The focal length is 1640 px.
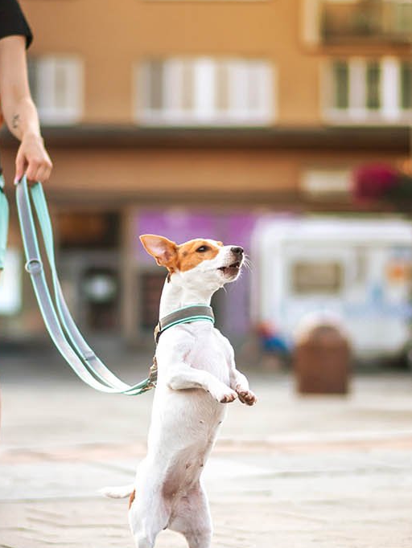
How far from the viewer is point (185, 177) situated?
3940 cm

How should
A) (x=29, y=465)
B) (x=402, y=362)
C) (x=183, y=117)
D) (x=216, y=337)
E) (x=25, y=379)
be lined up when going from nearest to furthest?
1. (x=216, y=337)
2. (x=29, y=465)
3. (x=25, y=379)
4. (x=402, y=362)
5. (x=183, y=117)

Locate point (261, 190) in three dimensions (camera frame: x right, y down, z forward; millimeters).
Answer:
(1338, -1994, 39272)

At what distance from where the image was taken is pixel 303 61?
39.5 metres

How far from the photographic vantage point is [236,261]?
15.3 feet

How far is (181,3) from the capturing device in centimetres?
3954

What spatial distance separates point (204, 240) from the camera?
185 inches

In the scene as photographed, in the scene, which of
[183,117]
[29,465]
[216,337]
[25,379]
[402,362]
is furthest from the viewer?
[183,117]

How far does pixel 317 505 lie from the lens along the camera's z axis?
288 inches

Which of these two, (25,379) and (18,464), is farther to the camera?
(25,379)

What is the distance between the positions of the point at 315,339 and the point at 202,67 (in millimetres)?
21330

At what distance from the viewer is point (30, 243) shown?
18.9ft

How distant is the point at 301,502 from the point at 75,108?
32380mm

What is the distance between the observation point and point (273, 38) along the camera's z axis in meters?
39.6

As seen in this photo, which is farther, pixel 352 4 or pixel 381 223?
pixel 352 4

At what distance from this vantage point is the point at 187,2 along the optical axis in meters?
39.5

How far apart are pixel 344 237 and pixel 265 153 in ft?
28.6

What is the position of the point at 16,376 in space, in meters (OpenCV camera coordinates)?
(-3.03, 1.64, 26.10)

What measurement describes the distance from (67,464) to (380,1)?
104 feet

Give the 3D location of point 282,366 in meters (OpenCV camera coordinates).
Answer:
(1.44, 1.73, 30.71)

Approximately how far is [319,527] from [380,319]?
24.6 metres

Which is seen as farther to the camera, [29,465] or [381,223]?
[381,223]

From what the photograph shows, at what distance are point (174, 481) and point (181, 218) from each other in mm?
34941
